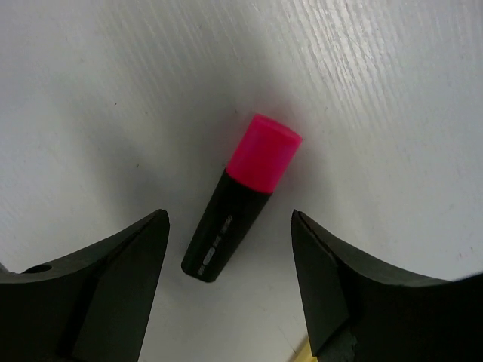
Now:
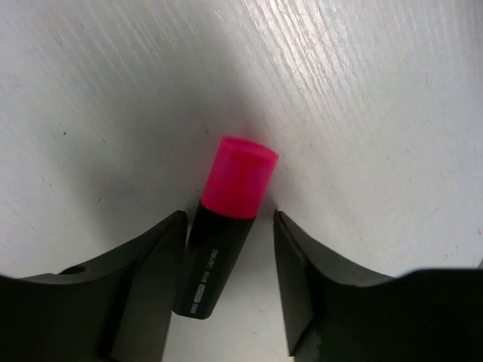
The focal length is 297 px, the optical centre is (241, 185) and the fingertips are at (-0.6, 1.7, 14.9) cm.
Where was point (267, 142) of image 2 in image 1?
[291, 124]
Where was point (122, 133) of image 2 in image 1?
[163, 108]
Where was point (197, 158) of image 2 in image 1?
[227, 135]
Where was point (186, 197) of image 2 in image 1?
[212, 171]
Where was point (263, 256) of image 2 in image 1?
[276, 233]
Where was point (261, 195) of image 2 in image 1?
[282, 170]
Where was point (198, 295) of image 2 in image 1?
[207, 258]
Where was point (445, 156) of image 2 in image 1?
[463, 153]
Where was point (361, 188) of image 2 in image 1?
[376, 177]
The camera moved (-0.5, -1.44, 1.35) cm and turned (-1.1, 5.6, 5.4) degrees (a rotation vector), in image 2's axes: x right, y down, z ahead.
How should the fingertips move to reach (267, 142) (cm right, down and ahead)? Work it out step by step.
In image 1: (291, 124)
Lens distortion: small
With the camera's turn undone = (291, 124) rotated by (1.1, -5.6, -5.4) degrees = (256, 116)
Shift in y = 116 − 142 = -26 px
Pixels from centre = 116 − 185 = -69 px
Depth = (focal length × move down − pixels from centre × move ahead) ÷ shift = (297 × (-1.44) − (-69) × 1.35) ÷ (-26) = (-427.68 − (-93.15)) ÷ (-26) = -334.53 ÷ (-26) = 12.9 cm
Right of the camera = (x − centre x) × depth ÷ focal length = (267 − 241) × 12.9 ÷ 297 = 1.1 cm
Down from the camera = (y − centre y) × depth ÷ focal length = (142 − 185) × 12.9 ÷ 297 = -1.9 cm
From the fingertips = (right, down, depth) − fingertips = (1.1, -1.9, 12.9) − (-0.6, 1.7, 14.9) = (1.7, -3.6, -2.0) cm
Is that point where the fingertips would close? no
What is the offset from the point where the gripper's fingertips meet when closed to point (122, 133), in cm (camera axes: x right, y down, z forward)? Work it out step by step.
In image 1: (163, 108)
Lens distortion: small
With the camera's turn undone = (163, 108) rotated by (1.1, -5.6, -5.4) degrees = (123, 109)
Shift in y = 109 − 133 = -24 px
Pixels from centre = 109 − 185 = -76 px
Depth = (focal length × move down − pixels from centre × move ahead) ÷ shift = (297 × (-1.44) − (-76) × 1.35) ÷ (-24) = (-427.68 − (-102.6)) ÷ (-24) = -325.08 ÷ (-24) = 13.5 cm
Right of the camera = (x − centre x) × depth ÷ focal length = (122 − 241) × 13.5 ÷ 297 = -5.4 cm
Down from the camera = (y − centre y) × depth ÷ focal length = (133 − 185) × 13.5 ÷ 297 = -2.4 cm
From the fingertips = (right, down, depth) − fingertips = (-5.4, -2.4, 13.5) − (-0.6, 1.7, 14.9) = (-4.8, -4.1, -1.4) cm
Is that point where the fingertips would close? no
